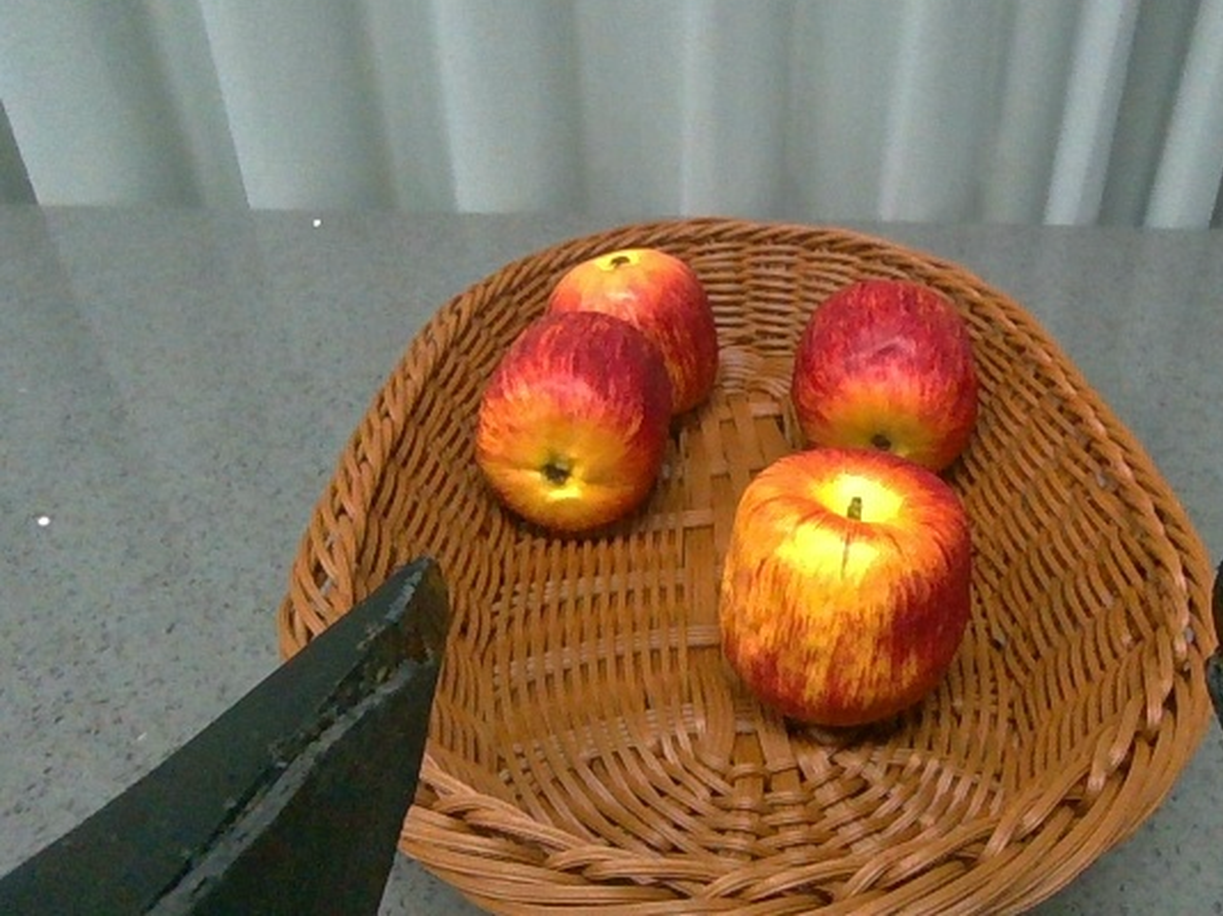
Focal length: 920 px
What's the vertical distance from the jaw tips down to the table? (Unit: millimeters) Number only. 155
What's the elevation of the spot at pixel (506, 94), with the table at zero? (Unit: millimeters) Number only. 81
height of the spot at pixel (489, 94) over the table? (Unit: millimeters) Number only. 82
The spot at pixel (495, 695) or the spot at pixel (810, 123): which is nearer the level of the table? spot at pixel (495, 695)
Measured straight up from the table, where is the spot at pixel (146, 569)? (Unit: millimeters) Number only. 0
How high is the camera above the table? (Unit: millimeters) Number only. 224
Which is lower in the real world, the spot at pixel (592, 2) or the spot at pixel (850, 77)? spot at pixel (850, 77)
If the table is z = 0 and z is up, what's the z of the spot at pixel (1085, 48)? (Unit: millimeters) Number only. 119
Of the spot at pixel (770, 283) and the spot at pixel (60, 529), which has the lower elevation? spot at pixel (60, 529)
